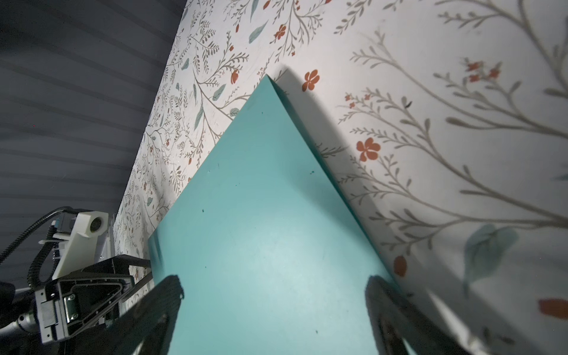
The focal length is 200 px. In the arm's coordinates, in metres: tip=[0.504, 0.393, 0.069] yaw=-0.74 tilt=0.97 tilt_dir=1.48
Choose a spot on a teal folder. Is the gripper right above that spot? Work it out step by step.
Teal folder: at (259, 237)
Going straight down, the gripper lands at: (316, 272)
Error right in the image ≈ -0.048 m
Error up in the image ≈ 0.018 m
Image right, in the arm's axes = (cos(yaw), sin(yaw)) = (cos(-0.74), sin(-0.74)) = (0.738, -0.674)
Image up, in the arm's axes = (-sin(yaw), cos(yaw)) = (0.674, 0.738)
Move = error right × image right + error up × image up = -0.048 × (0.738, -0.674) + 0.018 × (0.674, 0.738) = (-0.023, 0.046) m
New position = tip + move = (0.504, 0.393) + (-0.023, 0.046) = (0.481, 0.439) m
Distance to move = √((-0.023)² + 0.046²) = 0.051 m
Lined up (within 0.02 m)? 0.051 ≥ 0.02, so no
